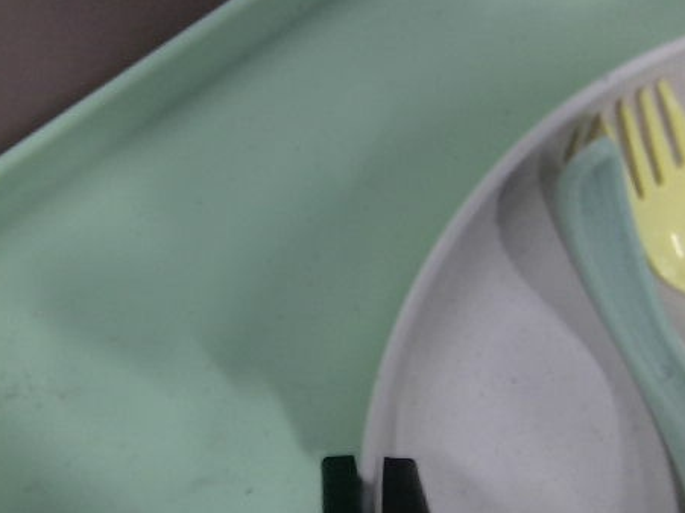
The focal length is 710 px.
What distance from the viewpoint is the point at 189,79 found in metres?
0.17

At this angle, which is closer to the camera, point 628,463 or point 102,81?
point 102,81

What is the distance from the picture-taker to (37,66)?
159mm

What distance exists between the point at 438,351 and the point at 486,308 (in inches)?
0.67

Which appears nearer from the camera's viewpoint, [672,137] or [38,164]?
[38,164]

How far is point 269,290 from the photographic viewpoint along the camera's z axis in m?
0.18

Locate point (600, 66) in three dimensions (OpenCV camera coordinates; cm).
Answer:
(6.8, -5.0, 19.1)

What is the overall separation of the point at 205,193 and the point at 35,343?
0.05m

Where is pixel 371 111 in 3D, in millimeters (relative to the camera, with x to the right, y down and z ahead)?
(7, -36, 178)

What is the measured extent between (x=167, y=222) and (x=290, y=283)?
3.4cm

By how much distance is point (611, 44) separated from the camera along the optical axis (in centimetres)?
19.1

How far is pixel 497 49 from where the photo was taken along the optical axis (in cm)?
18.3

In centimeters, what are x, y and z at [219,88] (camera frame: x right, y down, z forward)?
(-2.9, -4.0, 16.9)

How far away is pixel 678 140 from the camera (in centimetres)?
18.5

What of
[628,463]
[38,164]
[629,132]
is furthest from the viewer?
[628,463]

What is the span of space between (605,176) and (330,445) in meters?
0.10

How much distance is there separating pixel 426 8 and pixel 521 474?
12.5 centimetres

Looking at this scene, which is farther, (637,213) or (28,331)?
(637,213)

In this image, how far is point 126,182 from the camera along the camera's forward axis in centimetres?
16.7

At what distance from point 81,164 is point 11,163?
15 millimetres

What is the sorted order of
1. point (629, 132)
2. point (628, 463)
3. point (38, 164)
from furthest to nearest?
point (628, 463) → point (629, 132) → point (38, 164)

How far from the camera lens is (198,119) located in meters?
0.17

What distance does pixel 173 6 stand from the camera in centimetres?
16.5
